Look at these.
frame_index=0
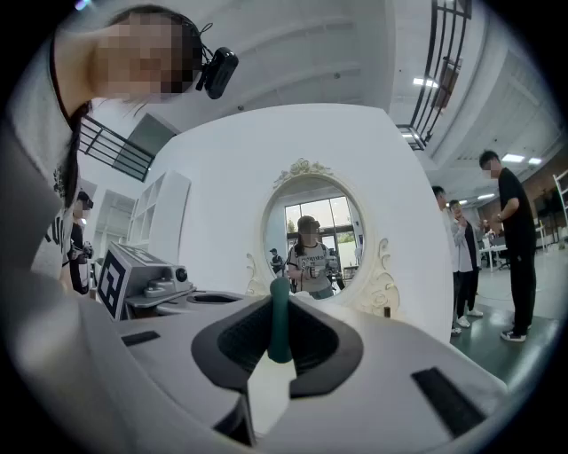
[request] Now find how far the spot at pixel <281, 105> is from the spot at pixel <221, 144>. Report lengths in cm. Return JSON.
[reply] {"result_cm": 62.2}
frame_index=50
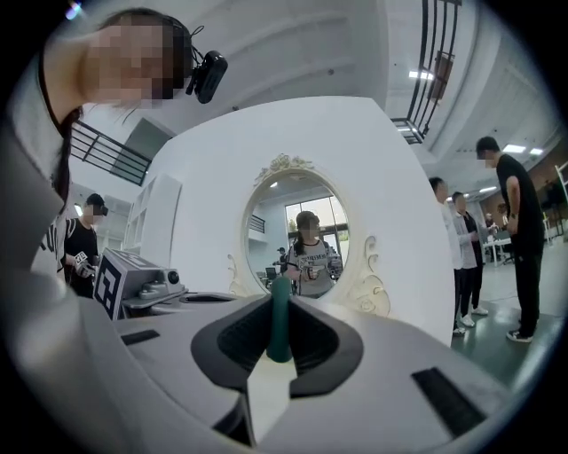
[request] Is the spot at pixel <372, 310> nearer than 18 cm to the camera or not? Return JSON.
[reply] {"result": false}
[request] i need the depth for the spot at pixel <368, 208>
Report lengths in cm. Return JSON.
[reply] {"result_cm": 44.8}
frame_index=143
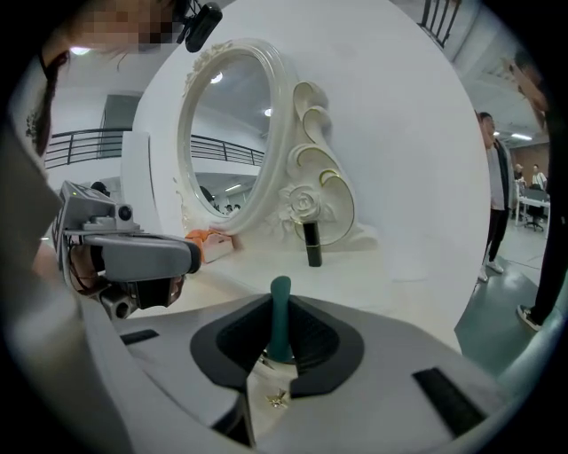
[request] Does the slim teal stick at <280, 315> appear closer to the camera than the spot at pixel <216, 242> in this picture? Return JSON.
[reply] {"result": true}
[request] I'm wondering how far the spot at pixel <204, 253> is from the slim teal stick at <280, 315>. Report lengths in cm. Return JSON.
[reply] {"result_cm": 27.6}
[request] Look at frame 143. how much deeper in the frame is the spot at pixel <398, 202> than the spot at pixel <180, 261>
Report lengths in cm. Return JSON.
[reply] {"result_cm": 10.8}
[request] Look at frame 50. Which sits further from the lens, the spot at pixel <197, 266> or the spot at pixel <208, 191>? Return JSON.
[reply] {"result": "spot at pixel <208, 191>"}
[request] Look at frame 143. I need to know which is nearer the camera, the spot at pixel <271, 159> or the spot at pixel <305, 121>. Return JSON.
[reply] {"result": "spot at pixel <305, 121>"}
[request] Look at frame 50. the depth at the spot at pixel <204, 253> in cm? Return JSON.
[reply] {"result_cm": 70.4}
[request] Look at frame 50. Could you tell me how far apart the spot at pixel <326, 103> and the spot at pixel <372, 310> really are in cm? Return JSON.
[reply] {"result_cm": 110.1}
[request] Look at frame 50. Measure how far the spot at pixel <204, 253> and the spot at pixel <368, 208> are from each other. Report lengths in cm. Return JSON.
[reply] {"result_cm": 84.6}
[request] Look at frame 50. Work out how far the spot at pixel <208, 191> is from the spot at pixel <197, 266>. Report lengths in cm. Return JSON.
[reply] {"result_cm": 49.5}
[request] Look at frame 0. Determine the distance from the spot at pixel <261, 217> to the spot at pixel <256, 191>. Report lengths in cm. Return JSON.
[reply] {"result_cm": 19.5}
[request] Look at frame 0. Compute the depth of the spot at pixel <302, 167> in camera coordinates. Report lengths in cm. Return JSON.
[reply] {"result_cm": 59.7}
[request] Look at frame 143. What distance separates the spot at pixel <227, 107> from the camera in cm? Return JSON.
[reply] {"result_cm": 235.4}
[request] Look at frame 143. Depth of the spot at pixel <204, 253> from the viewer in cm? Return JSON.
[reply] {"result_cm": 29.4}
